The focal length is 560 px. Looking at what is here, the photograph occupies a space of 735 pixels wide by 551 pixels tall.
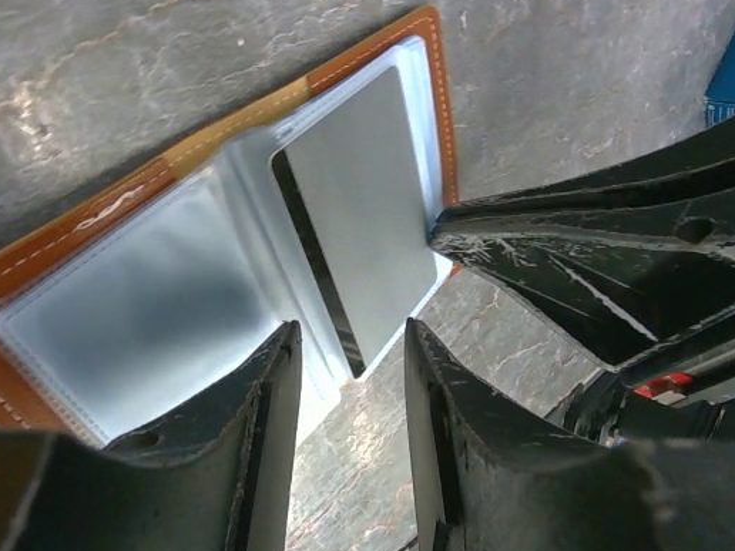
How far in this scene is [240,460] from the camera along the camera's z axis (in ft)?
0.23

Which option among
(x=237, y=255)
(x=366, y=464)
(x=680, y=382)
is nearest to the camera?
(x=237, y=255)

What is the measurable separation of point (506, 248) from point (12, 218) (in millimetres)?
141

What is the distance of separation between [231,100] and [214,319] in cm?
5.5

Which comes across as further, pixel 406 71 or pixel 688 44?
pixel 688 44

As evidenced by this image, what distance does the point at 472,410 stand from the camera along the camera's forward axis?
0.09 meters

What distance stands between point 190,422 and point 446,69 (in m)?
0.15

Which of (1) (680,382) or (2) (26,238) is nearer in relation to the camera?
(2) (26,238)

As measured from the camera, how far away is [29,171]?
0.11 m

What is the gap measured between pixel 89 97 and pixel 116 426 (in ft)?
0.24

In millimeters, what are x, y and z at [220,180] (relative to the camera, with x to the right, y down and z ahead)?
(-35, -23, 133)

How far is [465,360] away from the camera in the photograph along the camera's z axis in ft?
0.88

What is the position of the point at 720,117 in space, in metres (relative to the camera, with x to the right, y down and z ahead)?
(0.280, -0.126, 0.441)

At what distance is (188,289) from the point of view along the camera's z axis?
0.439 ft

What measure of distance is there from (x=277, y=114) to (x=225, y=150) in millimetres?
18

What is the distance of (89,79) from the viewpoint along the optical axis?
0.11 metres

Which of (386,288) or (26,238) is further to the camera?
(386,288)

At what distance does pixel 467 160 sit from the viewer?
8.64 inches

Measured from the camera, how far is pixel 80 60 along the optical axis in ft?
0.35

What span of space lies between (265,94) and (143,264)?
0.05m

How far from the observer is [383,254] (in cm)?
18.1

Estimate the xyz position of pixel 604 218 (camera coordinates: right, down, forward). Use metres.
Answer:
(0.071, -0.017, 0.167)

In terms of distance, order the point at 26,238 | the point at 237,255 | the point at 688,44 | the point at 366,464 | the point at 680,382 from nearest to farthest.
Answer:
the point at 26,238 → the point at 237,255 → the point at 680,382 → the point at 366,464 → the point at 688,44
